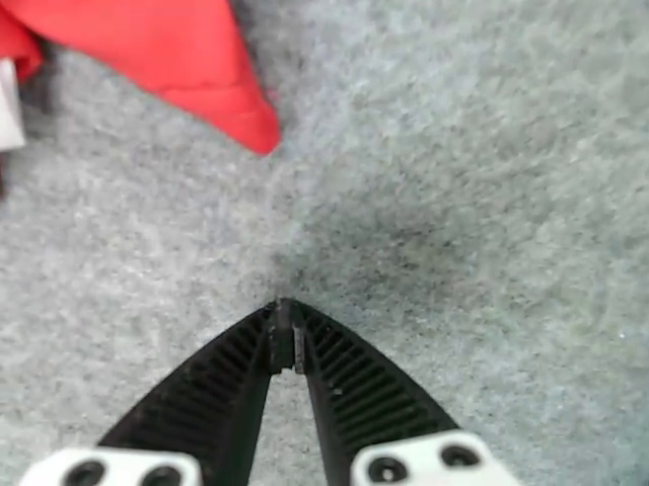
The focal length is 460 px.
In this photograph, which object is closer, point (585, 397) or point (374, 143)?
point (374, 143)

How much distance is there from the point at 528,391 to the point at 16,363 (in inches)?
6.09

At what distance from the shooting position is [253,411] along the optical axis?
99mm

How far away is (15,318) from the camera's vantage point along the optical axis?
0.426 ft

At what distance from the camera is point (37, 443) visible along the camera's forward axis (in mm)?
161

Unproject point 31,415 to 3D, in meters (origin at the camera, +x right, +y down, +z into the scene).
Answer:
(-0.093, 0.058, 0.153)

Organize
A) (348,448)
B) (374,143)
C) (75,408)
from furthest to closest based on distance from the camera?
(75,408)
(374,143)
(348,448)

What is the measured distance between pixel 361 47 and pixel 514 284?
7.1cm

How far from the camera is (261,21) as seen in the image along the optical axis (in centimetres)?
8.9

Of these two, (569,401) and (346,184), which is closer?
(346,184)

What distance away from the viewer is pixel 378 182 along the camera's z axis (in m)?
0.107

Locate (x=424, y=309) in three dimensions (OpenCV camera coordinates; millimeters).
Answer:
(30, 19, 126)

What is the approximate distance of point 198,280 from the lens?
0.123 meters

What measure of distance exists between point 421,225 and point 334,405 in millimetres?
48

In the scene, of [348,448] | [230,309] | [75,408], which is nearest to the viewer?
[348,448]

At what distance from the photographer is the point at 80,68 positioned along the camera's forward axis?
9.6 centimetres

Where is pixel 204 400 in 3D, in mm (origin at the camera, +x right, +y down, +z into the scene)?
(-21, 31, 90)

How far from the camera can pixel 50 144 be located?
105 mm

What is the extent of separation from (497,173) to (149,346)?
10.5 centimetres

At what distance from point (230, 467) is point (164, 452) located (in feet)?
0.039

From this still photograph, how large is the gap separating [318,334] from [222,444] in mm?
36

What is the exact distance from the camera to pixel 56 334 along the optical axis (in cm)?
13.3

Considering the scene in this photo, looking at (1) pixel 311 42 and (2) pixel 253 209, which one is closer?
(1) pixel 311 42
